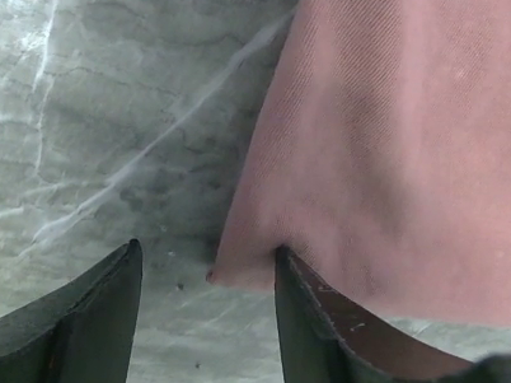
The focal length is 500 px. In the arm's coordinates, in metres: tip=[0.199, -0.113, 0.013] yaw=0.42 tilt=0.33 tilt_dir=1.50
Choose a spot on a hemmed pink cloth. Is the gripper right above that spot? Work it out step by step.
Hemmed pink cloth: pixel (441, 159)
Where the gripper would land: (204, 240)
Error right in the picture ≈ 0.068 m
Error up in the picture ≈ 0.028 m
Picture right, in the arm's axes = (cos(yaw), sin(yaw)) = (cos(0.42), sin(0.42)) = (0.913, 0.408)
Picture up, in the arm's axes = (-sin(yaw), cos(yaw)) = (-0.408, 0.913)
Move = error right * picture right + error up * picture up = 0.068 * (0.913, 0.408) + 0.028 * (-0.408, 0.913) = (0.051, 0.053) m
Target = tip + move = (0.199, -0.113) + (0.051, 0.053) = (0.250, -0.060) m
Length of the move = sqrt(0.051^2 + 0.053^2) = 0.074 m
Lined up (within 0.02 m)? 0.074 >= 0.02, so no
